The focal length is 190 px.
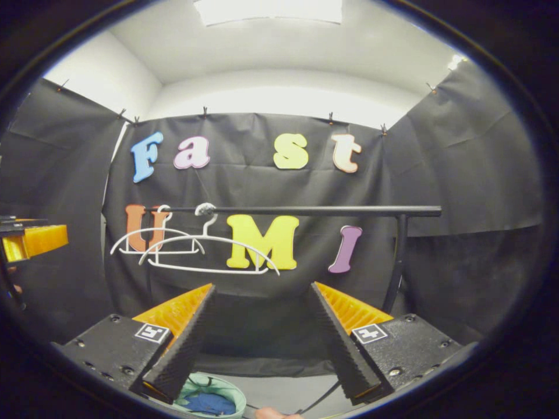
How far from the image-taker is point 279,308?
0.877 meters

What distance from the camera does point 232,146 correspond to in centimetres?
97.9

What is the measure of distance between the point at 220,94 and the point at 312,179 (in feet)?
5.280

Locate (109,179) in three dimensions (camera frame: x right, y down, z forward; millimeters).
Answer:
(-1029, -222, 765)

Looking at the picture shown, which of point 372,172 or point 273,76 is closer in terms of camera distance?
point 372,172

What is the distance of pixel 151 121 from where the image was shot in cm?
96.5

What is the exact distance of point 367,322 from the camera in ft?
0.288

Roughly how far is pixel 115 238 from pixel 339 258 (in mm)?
1282

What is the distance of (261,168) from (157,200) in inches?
24.00

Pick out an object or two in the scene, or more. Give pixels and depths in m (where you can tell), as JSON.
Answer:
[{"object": "black rail", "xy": [309, 210], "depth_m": 0.328}, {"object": "pale green hamper", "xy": [208, 401]}]

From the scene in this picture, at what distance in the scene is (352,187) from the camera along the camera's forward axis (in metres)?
1.003

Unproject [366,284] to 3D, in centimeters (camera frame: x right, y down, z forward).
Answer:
(52.0, 49.1, 92.4)

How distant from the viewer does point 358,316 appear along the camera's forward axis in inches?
3.77

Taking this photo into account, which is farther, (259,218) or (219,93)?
(219,93)

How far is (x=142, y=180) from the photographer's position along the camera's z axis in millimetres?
852

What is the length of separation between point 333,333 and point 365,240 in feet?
3.246

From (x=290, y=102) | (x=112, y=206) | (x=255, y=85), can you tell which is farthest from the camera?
(x=255, y=85)

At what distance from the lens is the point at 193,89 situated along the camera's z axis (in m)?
1.662
